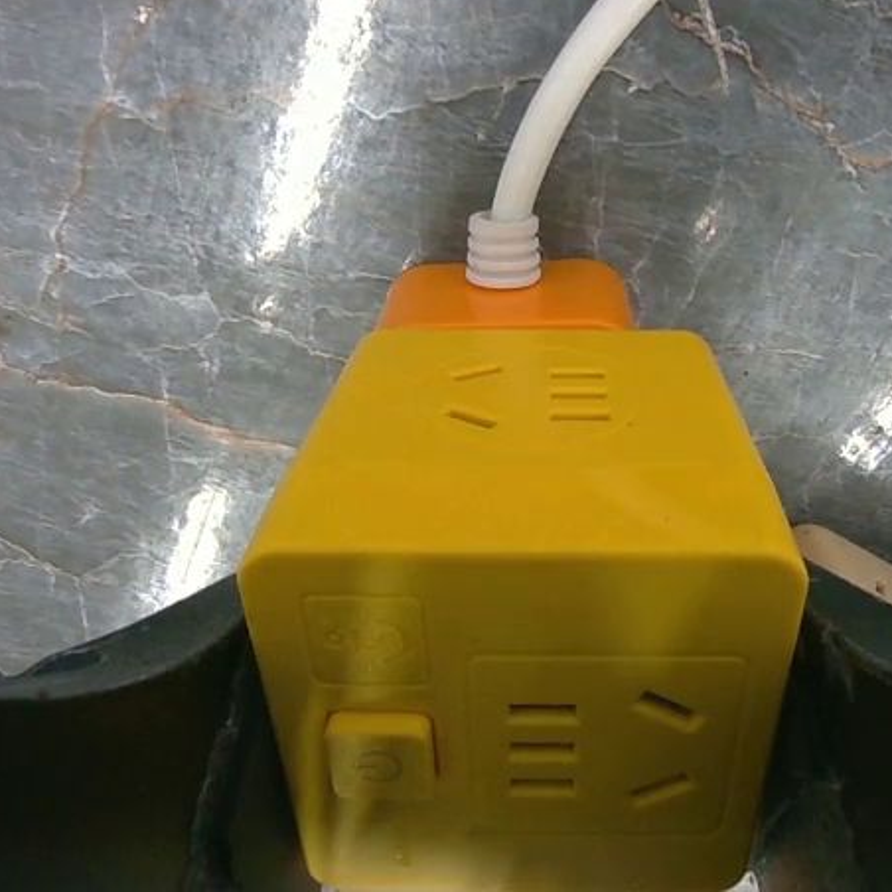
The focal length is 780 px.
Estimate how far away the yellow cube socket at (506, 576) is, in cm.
8.1
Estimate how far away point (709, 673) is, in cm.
8.5
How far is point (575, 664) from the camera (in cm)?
8.4
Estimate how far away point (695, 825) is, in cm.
9.4
